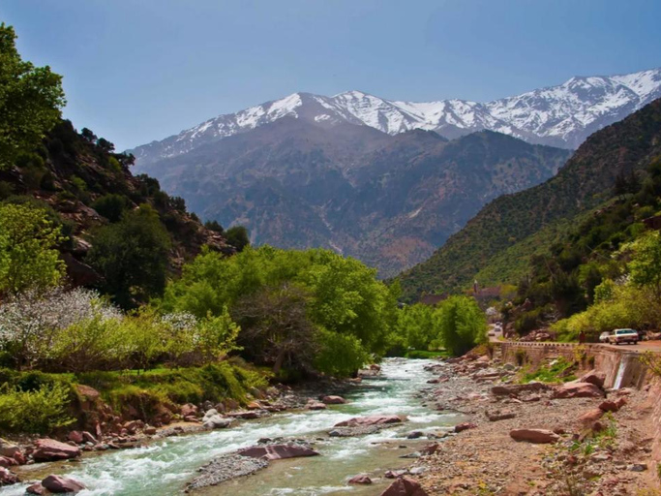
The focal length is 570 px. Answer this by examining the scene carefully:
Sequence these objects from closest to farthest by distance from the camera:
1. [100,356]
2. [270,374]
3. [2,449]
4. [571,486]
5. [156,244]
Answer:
[571,486]
[2,449]
[100,356]
[270,374]
[156,244]

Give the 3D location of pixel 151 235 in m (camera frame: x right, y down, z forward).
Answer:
(-20.86, -1.41, 66.72)

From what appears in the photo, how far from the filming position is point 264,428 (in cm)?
2990

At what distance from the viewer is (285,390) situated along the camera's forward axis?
44755 mm

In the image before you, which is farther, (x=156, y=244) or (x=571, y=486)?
(x=156, y=244)

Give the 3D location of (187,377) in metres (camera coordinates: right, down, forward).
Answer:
(-8.83, 7.96, 35.31)

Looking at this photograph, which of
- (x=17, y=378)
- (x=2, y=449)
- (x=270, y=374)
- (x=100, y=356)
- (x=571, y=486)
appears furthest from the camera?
(x=270, y=374)

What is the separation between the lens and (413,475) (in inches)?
693

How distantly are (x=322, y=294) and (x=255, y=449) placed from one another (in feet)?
97.3

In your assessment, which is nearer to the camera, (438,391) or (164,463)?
(164,463)

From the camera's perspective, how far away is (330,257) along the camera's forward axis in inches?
2506

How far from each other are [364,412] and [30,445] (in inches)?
745

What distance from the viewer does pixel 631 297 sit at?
54190mm

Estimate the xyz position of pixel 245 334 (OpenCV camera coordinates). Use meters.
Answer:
(-7.14, 7.25, 48.04)

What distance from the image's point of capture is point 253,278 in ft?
172

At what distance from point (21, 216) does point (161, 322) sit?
11.6 metres

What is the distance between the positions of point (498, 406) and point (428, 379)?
29757 millimetres

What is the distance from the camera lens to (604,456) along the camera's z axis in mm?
15471

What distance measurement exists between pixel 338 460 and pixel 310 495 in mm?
4782

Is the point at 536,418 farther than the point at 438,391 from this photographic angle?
No

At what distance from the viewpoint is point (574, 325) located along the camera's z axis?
205 feet

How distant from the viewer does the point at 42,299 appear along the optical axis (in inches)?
1331

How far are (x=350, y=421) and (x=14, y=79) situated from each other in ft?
70.5
